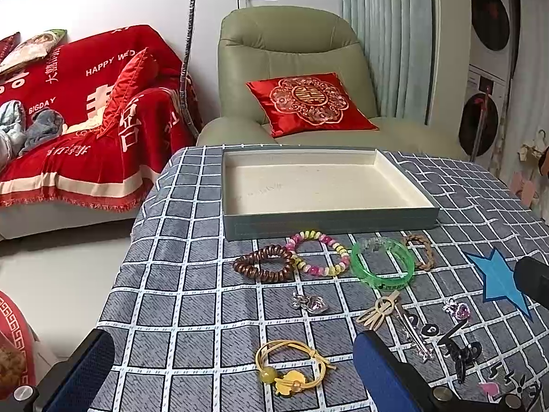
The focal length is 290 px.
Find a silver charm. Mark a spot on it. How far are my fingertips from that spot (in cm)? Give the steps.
Where the fingertips would meet: at (232, 324), depth: about 13.1 cm
Silver charm: at (314, 303), depth: about 25.1 cm
Forward = object depth - fingertip depth = 25.1 - 13.1 = 12.0 cm
Right of the fingertips: about 7.4 cm
Down from the fingertips: about 1.5 cm
Straight-line distance = sqrt(forward^2 + right^2 + down^2) = sqrt(12.0^2 + 7.4^2 + 1.5^2) = 14.2 cm
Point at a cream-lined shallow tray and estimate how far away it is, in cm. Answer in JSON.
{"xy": [277, 192], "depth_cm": 40.7}
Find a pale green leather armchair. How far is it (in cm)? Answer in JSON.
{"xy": [265, 42], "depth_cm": 109.3}
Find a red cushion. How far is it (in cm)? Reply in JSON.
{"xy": [298, 103], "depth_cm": 95.3}
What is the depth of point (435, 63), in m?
0.878
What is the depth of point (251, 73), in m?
1.122
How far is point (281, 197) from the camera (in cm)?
39.6
